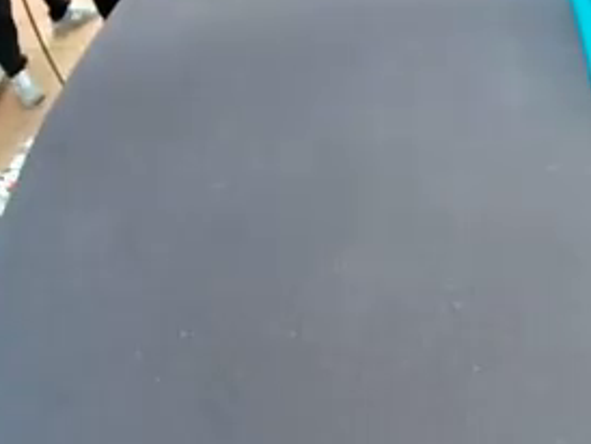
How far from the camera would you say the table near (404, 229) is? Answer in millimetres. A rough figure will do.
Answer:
The z-distance from the camera to the table near (404, 229) is 372 millimeters.
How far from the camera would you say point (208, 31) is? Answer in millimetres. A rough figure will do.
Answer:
The z-distance from the camera to point (208, 31) is 527 millimeters.
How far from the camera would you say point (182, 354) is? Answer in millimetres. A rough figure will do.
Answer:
The z-distance from the camera to point (182, 354) is 344 millimeters.
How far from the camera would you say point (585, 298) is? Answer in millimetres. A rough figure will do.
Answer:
The z-distance from the camera to point (585, 298) is 325 millimeters.
